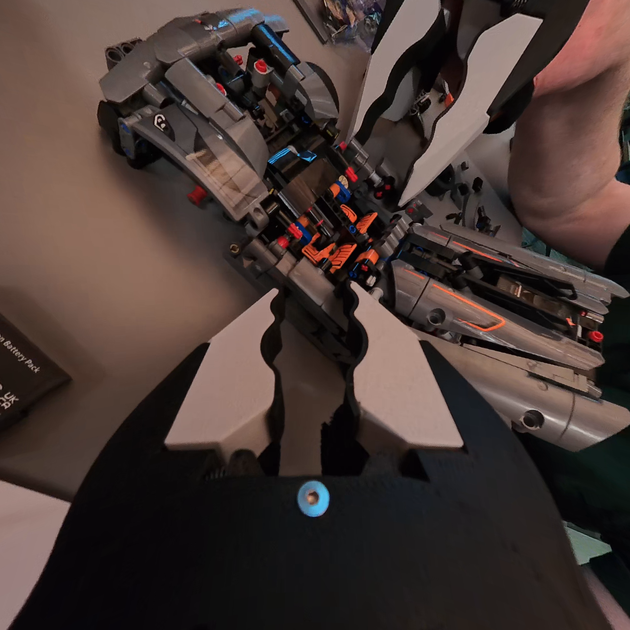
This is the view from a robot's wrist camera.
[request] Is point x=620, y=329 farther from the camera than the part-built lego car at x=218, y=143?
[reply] yep
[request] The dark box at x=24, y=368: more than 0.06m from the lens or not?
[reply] yep
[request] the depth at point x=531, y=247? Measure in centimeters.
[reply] roughly 43.1cm
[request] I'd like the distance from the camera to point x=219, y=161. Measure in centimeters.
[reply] roughly 11.4cm
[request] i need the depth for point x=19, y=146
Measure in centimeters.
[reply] roughly 11.5cm
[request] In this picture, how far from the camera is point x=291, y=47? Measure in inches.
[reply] roughly 8.1in
